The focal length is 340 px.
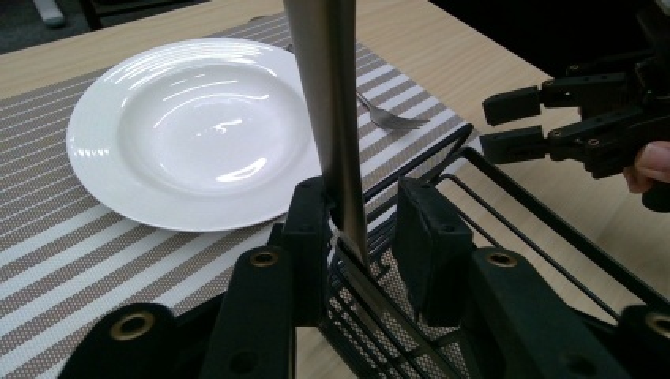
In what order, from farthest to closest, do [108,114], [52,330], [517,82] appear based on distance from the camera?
[517,82] > [108,114] > [52,330]

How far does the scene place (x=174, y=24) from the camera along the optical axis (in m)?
0.395

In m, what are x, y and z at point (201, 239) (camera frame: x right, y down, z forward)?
(-0.098, 0.036, 0.250)

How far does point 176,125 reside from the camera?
29.7 centimetres

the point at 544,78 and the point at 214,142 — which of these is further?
the point at 544,78

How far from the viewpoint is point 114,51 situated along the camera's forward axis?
355 millimetres

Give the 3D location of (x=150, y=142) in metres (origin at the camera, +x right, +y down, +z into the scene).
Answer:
(-0.151, -0.039, 0.280)

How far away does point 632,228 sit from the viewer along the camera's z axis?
31.0 centimetres

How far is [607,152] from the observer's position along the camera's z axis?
0.672 feet

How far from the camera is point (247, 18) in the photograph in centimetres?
42.1

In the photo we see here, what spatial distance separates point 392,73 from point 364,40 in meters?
0.067

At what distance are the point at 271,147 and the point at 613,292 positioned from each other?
303 millimetres

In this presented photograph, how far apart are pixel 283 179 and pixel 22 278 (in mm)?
179

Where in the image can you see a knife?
[329,119]

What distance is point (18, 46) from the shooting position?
1.221 meters

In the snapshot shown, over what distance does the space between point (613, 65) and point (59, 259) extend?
404 mm

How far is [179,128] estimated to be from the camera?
0.296m

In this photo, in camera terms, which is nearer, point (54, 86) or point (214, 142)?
point (214, 142)
